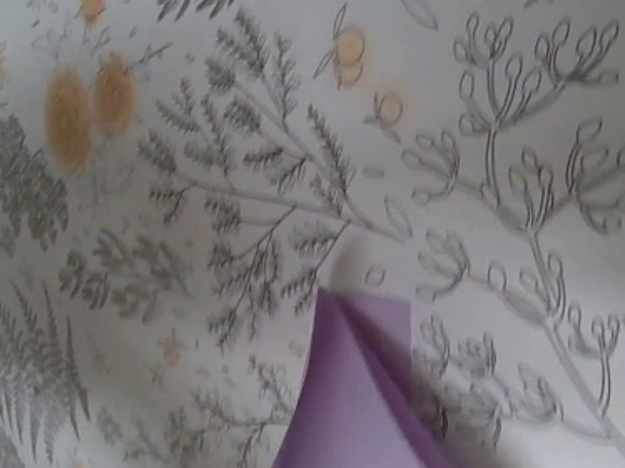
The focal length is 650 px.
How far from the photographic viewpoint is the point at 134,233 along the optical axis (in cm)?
25.0

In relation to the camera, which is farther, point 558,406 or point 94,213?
point 94,213

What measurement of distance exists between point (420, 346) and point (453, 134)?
52mm

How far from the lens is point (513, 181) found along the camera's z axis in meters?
0.137

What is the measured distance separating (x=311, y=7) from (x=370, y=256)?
0.067 meters

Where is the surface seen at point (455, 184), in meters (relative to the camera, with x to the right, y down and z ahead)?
(0.032, -0.011, 0.147)

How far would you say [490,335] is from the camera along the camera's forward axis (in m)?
0.144

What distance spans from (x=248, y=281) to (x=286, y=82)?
0.062 m

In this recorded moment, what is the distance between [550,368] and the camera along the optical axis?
0.135m

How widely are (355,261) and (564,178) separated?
6.0 centimetres

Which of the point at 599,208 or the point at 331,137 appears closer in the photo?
the point at 599,208

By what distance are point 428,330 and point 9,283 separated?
27.4 cm

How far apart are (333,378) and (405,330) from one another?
2.8 centimetres

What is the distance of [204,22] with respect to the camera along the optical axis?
0.206 metres

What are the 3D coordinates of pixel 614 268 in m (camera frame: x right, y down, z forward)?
(0.058, 0.007, 0.123)

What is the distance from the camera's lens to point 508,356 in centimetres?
14.1

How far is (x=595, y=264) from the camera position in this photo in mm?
126

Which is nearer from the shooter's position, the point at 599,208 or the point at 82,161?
the point at 599,208

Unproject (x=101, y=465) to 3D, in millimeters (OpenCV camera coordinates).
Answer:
(-98, 107, 297)

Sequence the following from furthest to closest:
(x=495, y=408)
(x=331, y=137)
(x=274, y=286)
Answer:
(x=274, y=286) > (x=331, y=137) > (x=495, y=408)

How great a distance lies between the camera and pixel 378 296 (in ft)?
0.546

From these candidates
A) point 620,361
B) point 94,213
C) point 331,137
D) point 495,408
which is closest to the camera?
point 620,361

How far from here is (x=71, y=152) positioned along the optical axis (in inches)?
11.09
